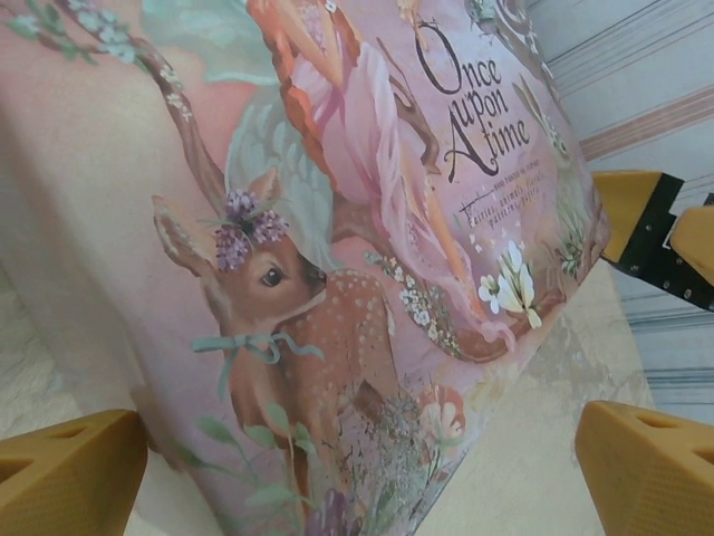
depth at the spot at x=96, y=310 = 74 mm
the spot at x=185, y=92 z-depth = 81 mm
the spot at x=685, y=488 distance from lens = 65 mm
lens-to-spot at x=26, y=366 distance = 125 mm
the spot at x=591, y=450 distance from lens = 89 mm
